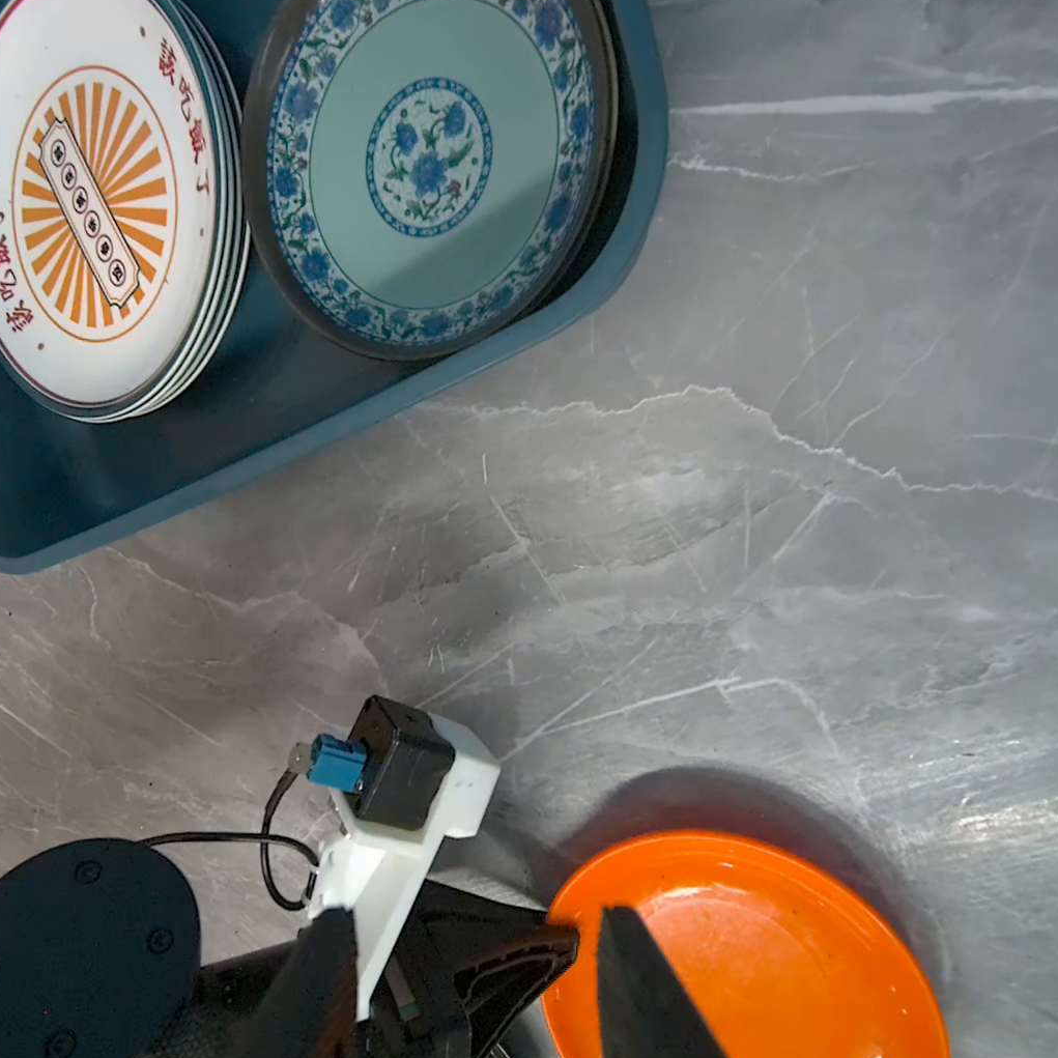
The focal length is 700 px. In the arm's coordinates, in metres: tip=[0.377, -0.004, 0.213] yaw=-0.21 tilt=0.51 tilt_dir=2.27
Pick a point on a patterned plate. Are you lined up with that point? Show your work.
Patterned plate: at (432, 83)
Spot straight below the gripper: (674, 601)
Offset right in the image: about -0.095 m
Offset up in the image: about 0.185 m
Image right, in the arm's axes = (cos(yaw), sin(yaw)) = (cos(-0.21), sin(-0.21)) = (0.978, -0.208)
Image up, in the arm's axes = (-sin(yaw), cos(yaw)) = (0.208, 0.978)
Move = offset right * image right + offset up * image up = -0.095 * (0.978, -0.208) + 0.185 * (0.208, 0.978) = (-0.054, 0.201) m
Target = tip + move = (0.377, -0.004) + (-0.054, 0.201) = (0.323, 0.197) m
Distance to move = sqrt((-0.054)^2 + 0.201^2) = 0.208 m
Lined up (within 0.02 m)? 0.208 >= 0.02, so no
